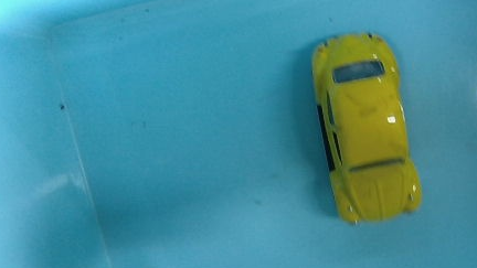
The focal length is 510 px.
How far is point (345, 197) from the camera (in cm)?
27.4
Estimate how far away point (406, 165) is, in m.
0.268
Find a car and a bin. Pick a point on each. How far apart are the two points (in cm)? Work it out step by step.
Car: pixel (375, 182), depth ≈ 26.7 cm
Bin: pixel (145, 208), depth ≈ 29.0 cm
Offset in the image plane ≈ 12.9 cm
Depth offset = 29.0 - 26.7 = 2.3 cm
Total distance = sqrt(offset in the image plane^2 + depth offset^2) = sqrt(12.9^2 + 2.3^2) = 13.1 cm
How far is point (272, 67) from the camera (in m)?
0.288
